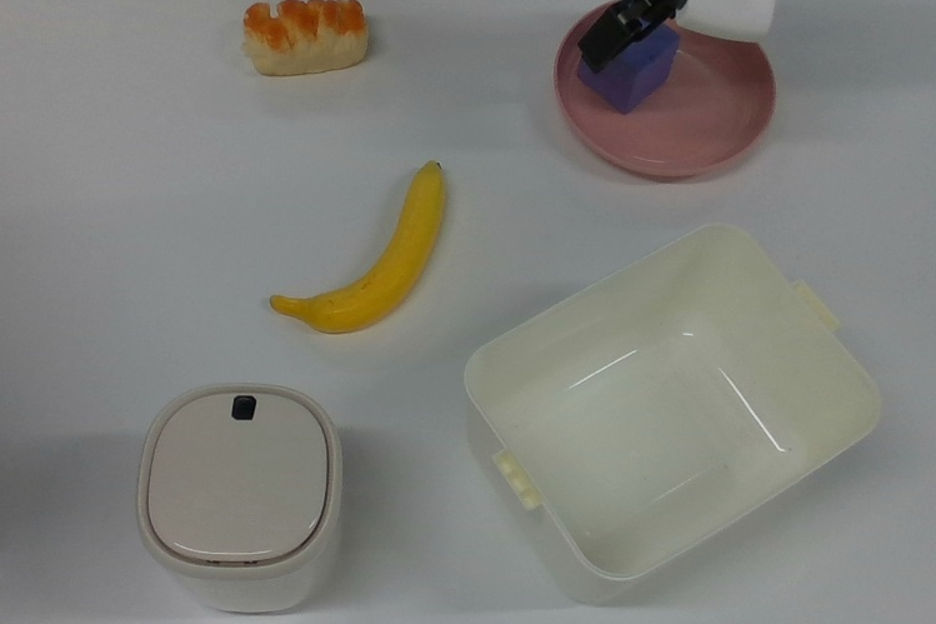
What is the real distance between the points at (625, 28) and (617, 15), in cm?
1.1
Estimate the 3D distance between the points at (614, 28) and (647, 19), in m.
0.03
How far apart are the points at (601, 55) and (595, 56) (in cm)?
1.0
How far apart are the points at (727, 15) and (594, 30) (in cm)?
13.8
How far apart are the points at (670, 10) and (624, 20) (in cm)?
4.9
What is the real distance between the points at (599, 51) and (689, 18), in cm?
13.9
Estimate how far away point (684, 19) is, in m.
0.77
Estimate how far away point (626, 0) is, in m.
0.90
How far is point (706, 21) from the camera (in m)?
0.77
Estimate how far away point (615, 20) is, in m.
0.86
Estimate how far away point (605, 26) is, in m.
0.87
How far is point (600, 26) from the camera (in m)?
0.88
